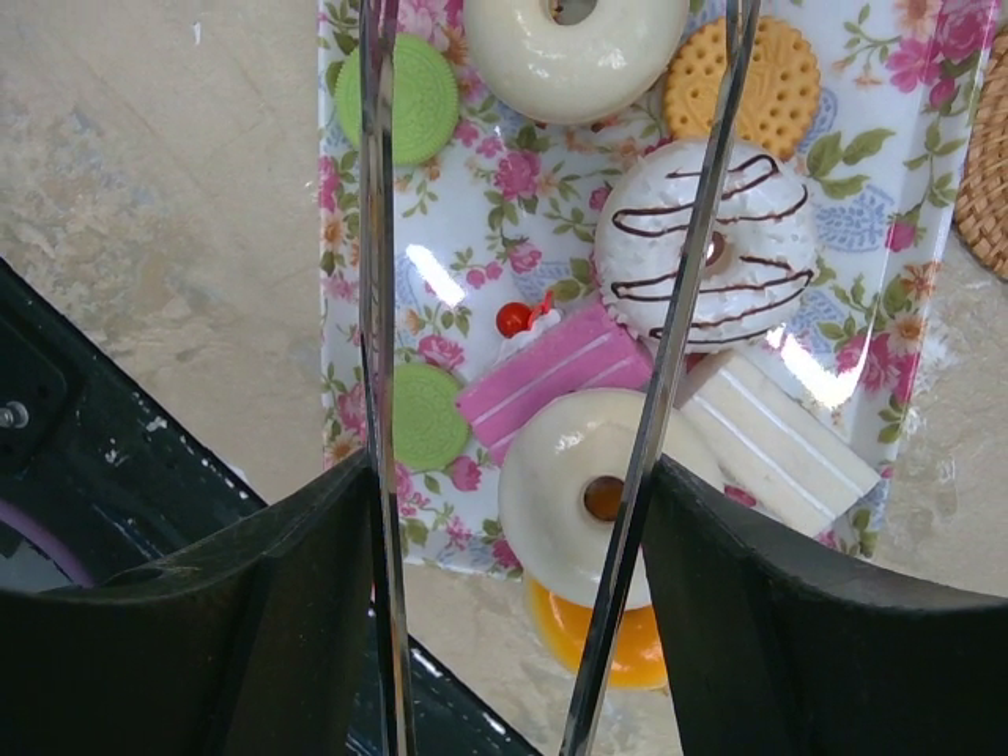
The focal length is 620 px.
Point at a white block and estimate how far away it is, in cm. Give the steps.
Position in the image: (778, 452)
Opposite edges: (689, 373), (845, 510)
Apparent size = sqrt((845 - 689)**2 + (510 - 373)**2) = 208 px
Actual size ~ 6.9 cm
Depth = focal length * actual size / apparent size = 620 * 6.9 / 208 = 20.6 cm
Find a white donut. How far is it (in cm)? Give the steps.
Position in the image: (561, 74)
Opposite edges: (473, 62), (667, 62)
Apparent size = 667 - 473 = 194 px
Actual size ~ 6.0 cm
Depth = focal length * actual size / apparent size = 620 * 6.0 / 194 = 19.2 cm
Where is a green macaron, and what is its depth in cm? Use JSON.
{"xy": [426, 87], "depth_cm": 21.6}
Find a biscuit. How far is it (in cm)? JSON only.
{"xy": [778, 109], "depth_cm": 19.5}
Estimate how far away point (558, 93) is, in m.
0.189
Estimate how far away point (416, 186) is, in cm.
23.5
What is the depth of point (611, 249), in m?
0.191
